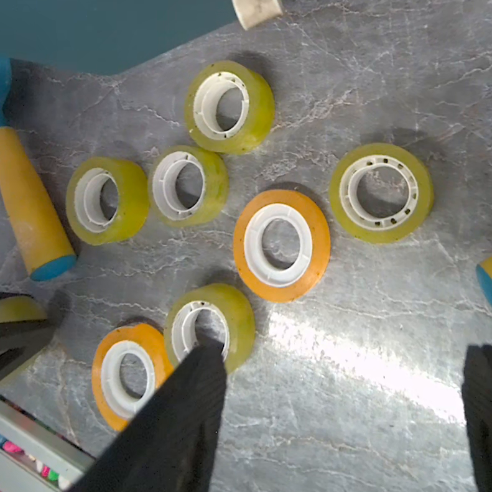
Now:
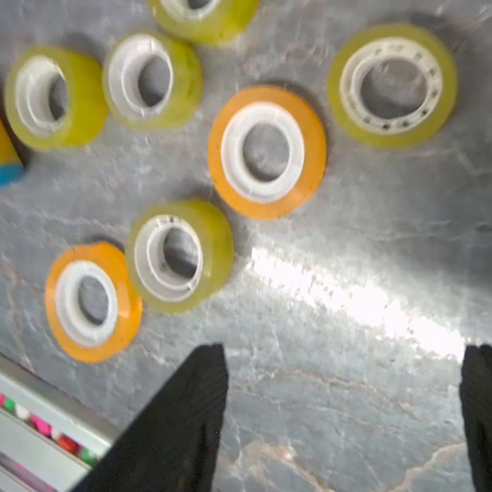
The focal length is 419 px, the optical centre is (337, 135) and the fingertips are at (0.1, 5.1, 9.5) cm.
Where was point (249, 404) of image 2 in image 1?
[269, 470]
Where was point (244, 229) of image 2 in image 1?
[263, 310]
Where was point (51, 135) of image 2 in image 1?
[102, 231]
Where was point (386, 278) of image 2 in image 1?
[383, 352]
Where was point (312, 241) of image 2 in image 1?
[321, 319]
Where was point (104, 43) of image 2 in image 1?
[148, 153]
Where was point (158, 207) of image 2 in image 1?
[192, 293]
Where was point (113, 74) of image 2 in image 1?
[156, 181]
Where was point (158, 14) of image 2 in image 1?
[193, 132]
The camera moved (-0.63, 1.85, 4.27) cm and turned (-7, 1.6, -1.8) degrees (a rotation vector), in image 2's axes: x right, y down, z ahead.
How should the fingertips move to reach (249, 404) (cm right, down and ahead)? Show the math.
In image 1: (269, 470)
Lens distortion: small, but non-square pixels can throw off triangulation
Estimated depth ≈ 19.0 cm
Right of the camera ≈ -4.0 cm
Down from the camera ≈ 11.4 cm
From the fingertips = (right, down, depth) - fingertips = (-4.0, 11.4, 19.0) - (0.1, 5.1, 9.5) = (-4.1, 6.3, 9.5) cm
Between the fingers? no
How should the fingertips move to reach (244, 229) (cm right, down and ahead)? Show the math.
In image 1: (263, 310)
Lens distortion: small, but non-square pixels can throw off triangulation
Estimated depth ≈ 19.1 cm
Right of the camera ≈ -4.2 cm
Down from the camera ≈ 4.0 cm
From the fingertips = (right, down, depth) - fingertips = (-4.2, 4.0, 19.1) - (0.1, 5.1, 9.5) = (-4.3, -1.1, 9.6) cm
Between the fingers? no
